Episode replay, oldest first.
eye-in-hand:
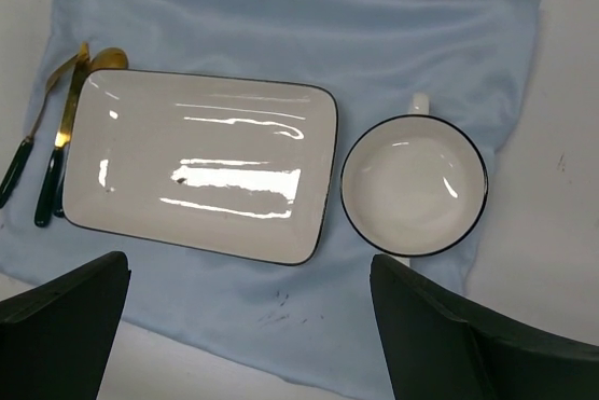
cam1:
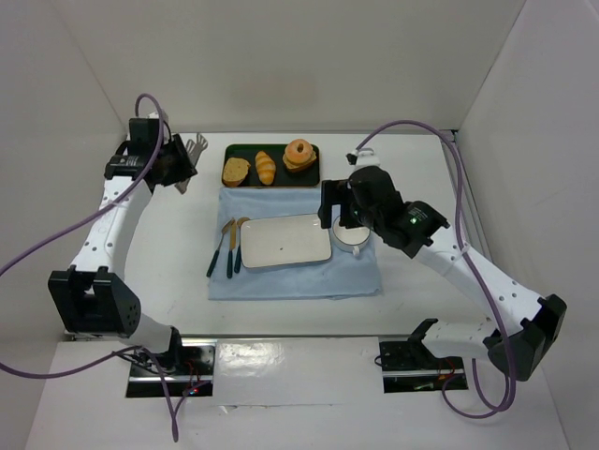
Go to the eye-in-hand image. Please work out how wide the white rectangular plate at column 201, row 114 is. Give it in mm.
153
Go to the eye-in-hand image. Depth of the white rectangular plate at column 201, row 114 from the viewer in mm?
389
